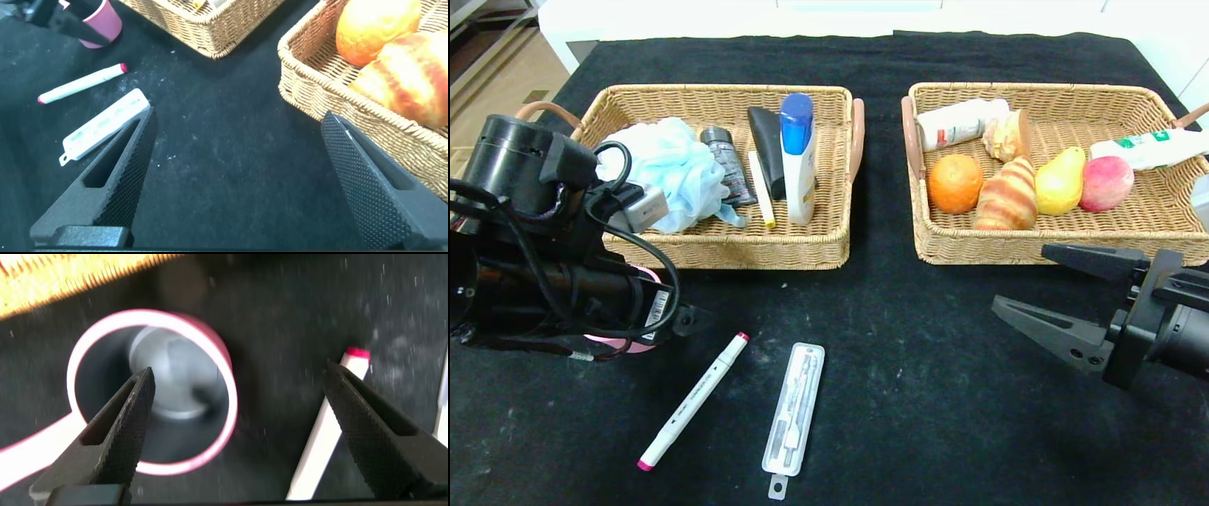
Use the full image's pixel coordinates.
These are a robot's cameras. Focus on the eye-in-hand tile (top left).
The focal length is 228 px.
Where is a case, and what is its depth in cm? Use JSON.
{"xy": [105, 126], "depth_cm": 30.5}
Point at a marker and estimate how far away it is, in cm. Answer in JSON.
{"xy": [80, 83], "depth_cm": 35.7}
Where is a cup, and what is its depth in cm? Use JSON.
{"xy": [101, 25], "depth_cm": 37.5}
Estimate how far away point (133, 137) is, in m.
0.099
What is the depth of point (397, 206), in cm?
7.2
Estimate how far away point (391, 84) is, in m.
0.189
